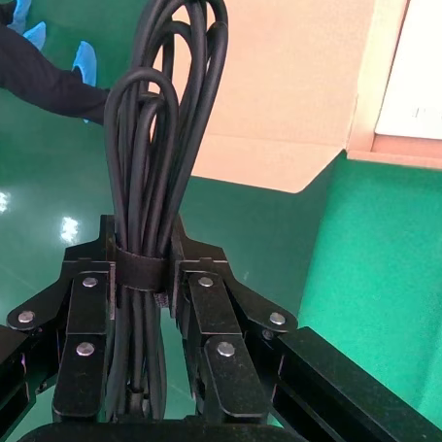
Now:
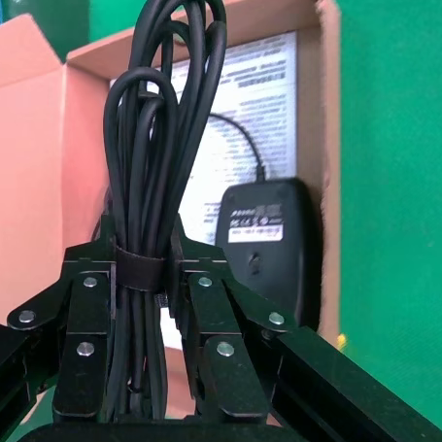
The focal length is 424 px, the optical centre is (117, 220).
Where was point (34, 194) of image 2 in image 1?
[327, 2]
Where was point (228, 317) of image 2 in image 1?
on the gripper
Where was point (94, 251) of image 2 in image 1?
on the gripper
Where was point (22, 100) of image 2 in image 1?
out of view
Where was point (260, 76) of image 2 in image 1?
out of view
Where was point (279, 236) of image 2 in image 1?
out of view
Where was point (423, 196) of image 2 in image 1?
out of view
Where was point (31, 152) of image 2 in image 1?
out of view
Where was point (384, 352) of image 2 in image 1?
out of view
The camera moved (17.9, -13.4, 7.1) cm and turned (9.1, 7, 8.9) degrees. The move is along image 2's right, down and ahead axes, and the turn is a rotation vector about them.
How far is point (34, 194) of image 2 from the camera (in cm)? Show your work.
In image 1: (327, 2)
Lens distortion: small
Corrected for the turn = (327, 2) rotated by (-9.1, -7, -8.9) degrees = (228, 66)
Disparity in x = 228 - 34 = 194 px
Pixels from centre = 228 - 117 = 111 px
Depth = (focal length · move right - pixels from centre · move ahead) / disparity = (424 · 17.9 - 111 · 7.1) / 194 = (7589.6 - 788.1) / 194 = 6801.5 / 194 = 35.1 cm
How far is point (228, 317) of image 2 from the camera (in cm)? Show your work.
In image 1: it moves with the camera, so can't triangulate
Depth ≈ 10.6 cm
